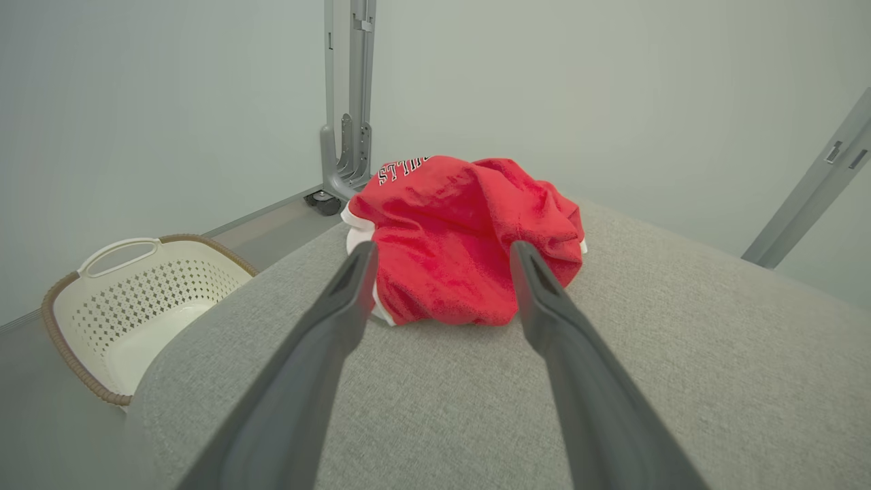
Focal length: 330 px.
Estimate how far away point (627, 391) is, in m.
0.060
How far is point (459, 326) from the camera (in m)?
0.251
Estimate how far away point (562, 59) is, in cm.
67.2
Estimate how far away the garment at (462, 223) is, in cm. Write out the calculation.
Actual span ≈ 11.7 cm
Endpoints: (462, 323), (463, 160)
Span in the image = sqrt((463 - 462)^2 + (323 - 160)^2) = 163 px
Depth = focal length * actual span / span in the image = 330 * 11.7 / 163 = 23.7 cm
